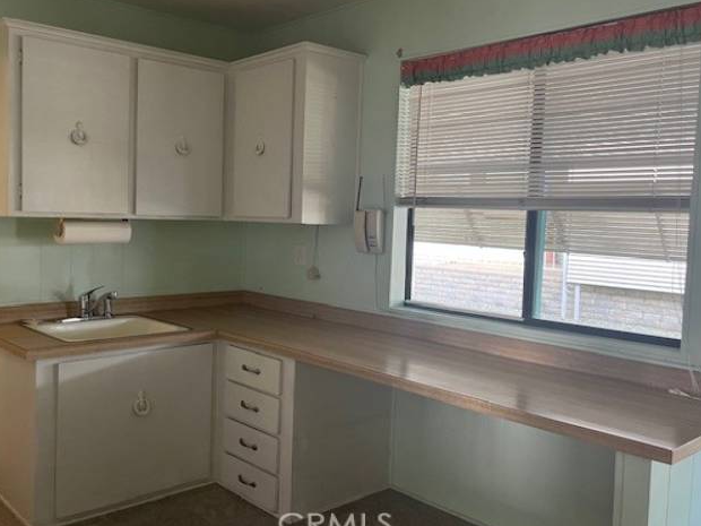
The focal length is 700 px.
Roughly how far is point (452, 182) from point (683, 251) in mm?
987

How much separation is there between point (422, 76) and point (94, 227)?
164 cm

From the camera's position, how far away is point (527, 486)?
274 cm

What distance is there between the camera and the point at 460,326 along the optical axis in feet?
9.63

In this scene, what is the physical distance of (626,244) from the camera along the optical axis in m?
2.48

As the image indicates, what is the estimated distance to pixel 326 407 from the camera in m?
2.94

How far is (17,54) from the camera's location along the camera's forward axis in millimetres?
2866

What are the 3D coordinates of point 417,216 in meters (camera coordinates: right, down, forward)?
(0.31, -0.21, 3.22)

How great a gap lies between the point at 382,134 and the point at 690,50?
53.4 inches

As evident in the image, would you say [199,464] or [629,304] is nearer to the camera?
[629,304]

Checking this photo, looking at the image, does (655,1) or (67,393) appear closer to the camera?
(655,1)

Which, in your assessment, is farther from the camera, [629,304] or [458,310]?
[458,310]

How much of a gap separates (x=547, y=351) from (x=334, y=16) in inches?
77.1

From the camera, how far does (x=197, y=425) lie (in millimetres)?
3196

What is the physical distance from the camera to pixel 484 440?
2.88 meters

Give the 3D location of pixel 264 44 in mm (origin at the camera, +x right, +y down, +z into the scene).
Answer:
(-486, -1226, 3928)

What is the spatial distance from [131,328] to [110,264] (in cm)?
35

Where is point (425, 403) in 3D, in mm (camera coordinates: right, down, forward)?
(330, 617, 3099)

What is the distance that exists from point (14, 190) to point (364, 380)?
1693mm

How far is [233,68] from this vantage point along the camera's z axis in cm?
354

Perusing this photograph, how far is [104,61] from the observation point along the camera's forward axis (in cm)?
311
